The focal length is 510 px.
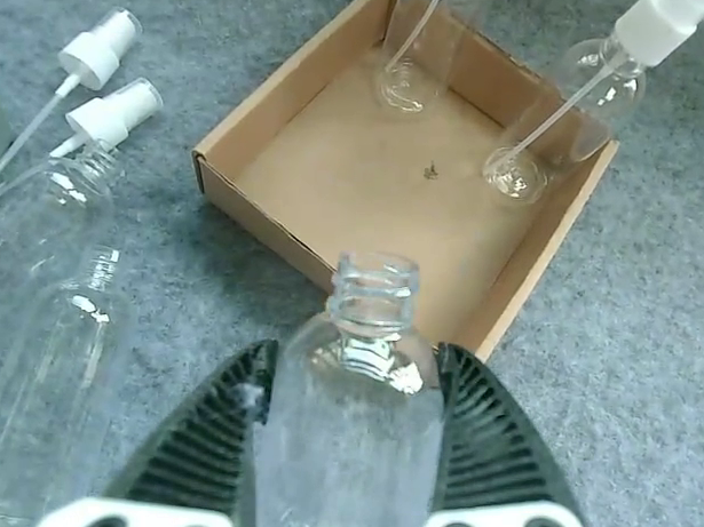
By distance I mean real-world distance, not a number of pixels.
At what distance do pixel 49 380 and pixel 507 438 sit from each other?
8.02 inches

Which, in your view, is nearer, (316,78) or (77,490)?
(77,490)

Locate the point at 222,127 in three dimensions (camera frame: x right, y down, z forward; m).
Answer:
(-0.056, -0.059, 0.225)

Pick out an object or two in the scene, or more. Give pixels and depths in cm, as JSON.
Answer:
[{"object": "cardboard box", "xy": [253, 209], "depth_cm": 22.4}, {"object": "uncapped bottle", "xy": [346, 425], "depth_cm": 10.7}]

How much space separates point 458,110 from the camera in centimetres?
30.1

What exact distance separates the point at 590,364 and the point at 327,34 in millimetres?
213

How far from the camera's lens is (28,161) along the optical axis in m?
0.250

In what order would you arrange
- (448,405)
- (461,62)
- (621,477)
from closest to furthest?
1. (448,405)
2. (621,477)
3. (461,62)

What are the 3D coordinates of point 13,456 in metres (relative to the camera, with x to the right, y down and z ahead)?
(-0.135, 0.077, 0.211)

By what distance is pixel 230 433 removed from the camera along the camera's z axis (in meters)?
0.095

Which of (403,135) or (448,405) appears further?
(403,135)

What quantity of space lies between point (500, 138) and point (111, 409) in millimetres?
237

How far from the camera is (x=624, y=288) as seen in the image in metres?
0.283

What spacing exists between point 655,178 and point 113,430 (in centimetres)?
32.4

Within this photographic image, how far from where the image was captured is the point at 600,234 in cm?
29.2

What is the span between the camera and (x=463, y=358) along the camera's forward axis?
0.116 m

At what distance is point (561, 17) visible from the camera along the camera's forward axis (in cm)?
34.2

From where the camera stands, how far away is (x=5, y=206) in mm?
242
